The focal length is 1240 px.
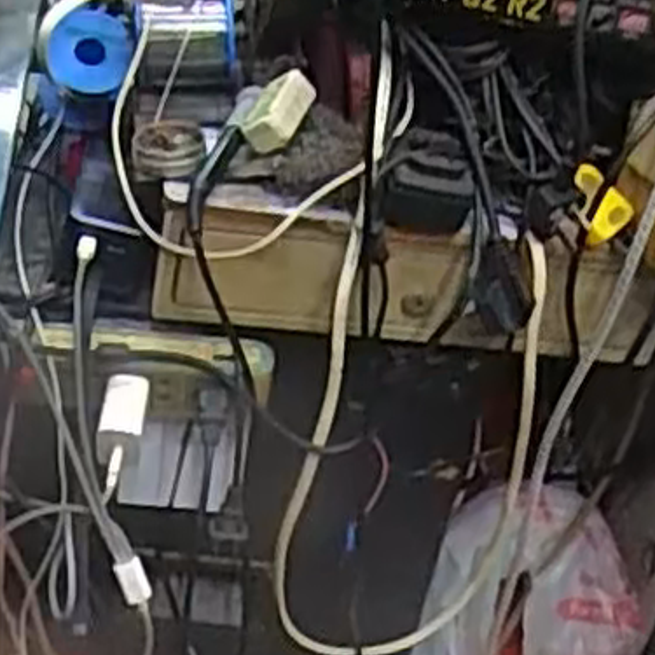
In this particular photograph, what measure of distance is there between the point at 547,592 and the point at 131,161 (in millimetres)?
571

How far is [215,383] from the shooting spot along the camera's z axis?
2.623 ft

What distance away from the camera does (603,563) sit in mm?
1097

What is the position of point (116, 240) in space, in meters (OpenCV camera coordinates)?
(-0.133, -0.055, 0.772)

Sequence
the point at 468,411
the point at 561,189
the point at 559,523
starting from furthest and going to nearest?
the point at 559,523, the point at 468,411, the point at 561,189

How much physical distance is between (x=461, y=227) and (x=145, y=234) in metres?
0.19

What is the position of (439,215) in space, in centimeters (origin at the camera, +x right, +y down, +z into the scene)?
(6.7, -6.8, 75.0)

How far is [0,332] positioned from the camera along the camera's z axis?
0.76 meters

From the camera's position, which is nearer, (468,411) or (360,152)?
(360,152)

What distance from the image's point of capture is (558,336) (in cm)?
82.0

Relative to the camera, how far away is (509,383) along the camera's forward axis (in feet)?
2.80

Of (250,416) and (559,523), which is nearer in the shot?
(250,416)

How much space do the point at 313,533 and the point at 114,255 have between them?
249 mm

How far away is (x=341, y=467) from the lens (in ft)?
2.77

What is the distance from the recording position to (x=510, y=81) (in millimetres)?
777

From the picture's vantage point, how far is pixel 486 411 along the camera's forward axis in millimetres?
874

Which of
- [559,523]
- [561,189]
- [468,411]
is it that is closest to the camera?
[561,189]

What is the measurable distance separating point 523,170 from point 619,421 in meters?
0.37

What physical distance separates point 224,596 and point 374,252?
0.40 metres

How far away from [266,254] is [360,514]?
9.32 inches

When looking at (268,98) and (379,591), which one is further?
(379,591)

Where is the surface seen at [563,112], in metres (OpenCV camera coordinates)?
(0.154, -0.141, 0.811)

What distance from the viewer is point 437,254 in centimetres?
77.1
